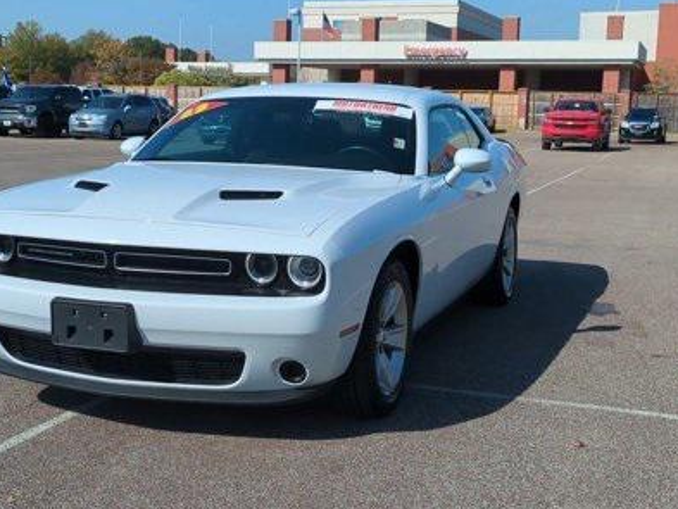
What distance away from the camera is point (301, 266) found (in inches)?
162

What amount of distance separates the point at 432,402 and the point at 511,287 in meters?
2.90

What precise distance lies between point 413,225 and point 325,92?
55.9 inches

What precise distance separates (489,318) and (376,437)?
2.81 meters

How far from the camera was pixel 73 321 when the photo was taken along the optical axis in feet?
13.6

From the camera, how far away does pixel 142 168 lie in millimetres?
5624

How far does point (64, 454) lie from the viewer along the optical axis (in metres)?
4.24

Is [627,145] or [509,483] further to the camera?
[627,145]

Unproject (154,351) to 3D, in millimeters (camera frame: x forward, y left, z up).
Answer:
(4131, 737, -386)

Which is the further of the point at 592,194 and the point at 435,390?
the point at 592,194

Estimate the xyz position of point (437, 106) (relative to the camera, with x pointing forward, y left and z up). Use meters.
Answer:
(6.32, -0.59, 0.89)

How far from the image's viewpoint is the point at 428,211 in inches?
206

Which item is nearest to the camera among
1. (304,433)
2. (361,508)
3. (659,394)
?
(361,508)

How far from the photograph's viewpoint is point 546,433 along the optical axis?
15.5 feet

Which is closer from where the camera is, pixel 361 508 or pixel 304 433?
pixel 361 508

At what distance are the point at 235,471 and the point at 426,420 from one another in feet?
3.64

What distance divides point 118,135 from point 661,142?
2116 cm

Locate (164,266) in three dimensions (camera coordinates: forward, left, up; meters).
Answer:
(4.15, 0.70, -0.05)

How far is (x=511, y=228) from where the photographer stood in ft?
25.3

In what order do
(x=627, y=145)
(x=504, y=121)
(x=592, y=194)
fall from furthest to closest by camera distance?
(x=504, y=121) > (x=627, y=145) > (x=592, y=194)

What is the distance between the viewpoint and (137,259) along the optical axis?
4160mm

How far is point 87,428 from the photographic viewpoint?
4564mm

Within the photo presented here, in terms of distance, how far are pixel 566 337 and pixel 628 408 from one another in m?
1.52
